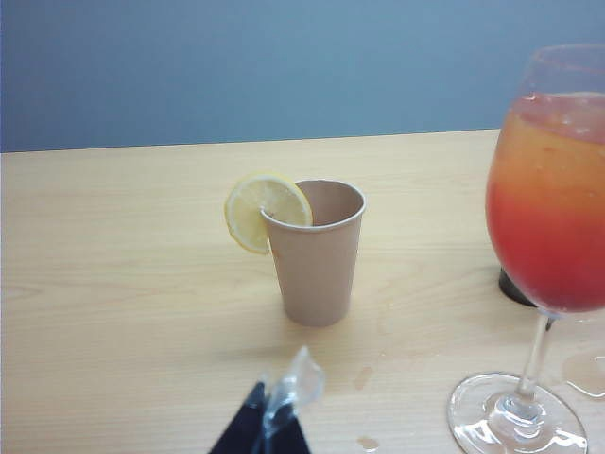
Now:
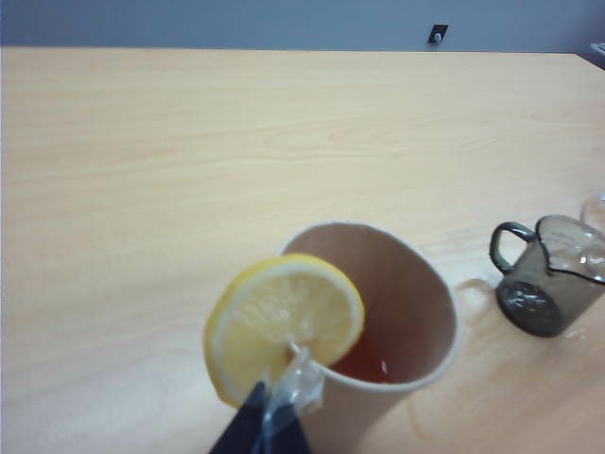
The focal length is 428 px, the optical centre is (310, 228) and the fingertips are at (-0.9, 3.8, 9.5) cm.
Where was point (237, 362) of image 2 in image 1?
[241, 219]
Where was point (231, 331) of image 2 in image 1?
[236, 201]
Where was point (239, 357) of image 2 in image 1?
[239, 215]
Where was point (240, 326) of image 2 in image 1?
[241, 200]
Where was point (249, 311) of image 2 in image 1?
[245, 194]
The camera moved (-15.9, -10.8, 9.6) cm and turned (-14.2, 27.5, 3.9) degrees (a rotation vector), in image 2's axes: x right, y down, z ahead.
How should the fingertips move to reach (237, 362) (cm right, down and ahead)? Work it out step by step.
Match in image 1: (241, 219)
Lens distortion: small
Without the rotation = (241, 219) rotated by (14.2, -27.5, -3.9) degrees = (-23, 107)
Shift in x = -23 − 237 = -260 px
Pixels from centre = -23 − 310 = -333 px
Depth = (focal length × move right − pixels from centre × move ahead) / shift = (428 × (-15.9) − (-333) × 9.6) / (-260) = (-6805.2 − (-3196.8)) / (-260) = -3608.4 / (-260) = 13.9 cm
Right of the camera = (x − centre x) × depth / focal length = (237 − 310) × 13.9 / 428 = -2.4 cm
Down from the camera = (y − centre y) × depth / focal length = (362 − 228) × 13.9 / 428 = 4.4 cm
From the fingertips = (right, down, depth) − fingertips = (-2.4, 4.4, 13.9) − (-0.9, 3.8, 9.5) = (-1.5, 0.6, 4.4) cm
Would closing now pinch that exact spot? no
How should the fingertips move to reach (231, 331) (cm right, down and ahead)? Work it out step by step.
Match in image 1: (236, 201)
Lens distortion: small
Without the rotation = (236, 201) rotated by (14.2, -27.5, -3.9) degrees = (-36, 83)
Shift in x = -36 − 231 = -267 px
Pixels from centre = -36 − 310 = -346 px
Depth = (focal length × move right − pixels from centre × move ahead) / shift = (428 × (-15.9) − (-346) × 9.6) / (-267) = (-6805.2 − (-3321.6)) / (-267) = -3483.6 / (-267) = 13.0 cm
Right of the camera = (x − centre x) × depth / focal length = (231 − 310) × 13.0 / 428 = -2.4 cm
Down from the camera = (y − centre y) × depth / focal length = (331 − 228) × 13.0 / 428 = 3.1 cm
From the fingertips = (right, down, depth) − fingertips = (-2.4, 3.1, 13.0) − (-0.9, 3.8, 9.5) = (-1.5, -0.7, 3.5) cm
Would closing now pinch that exact spot? no
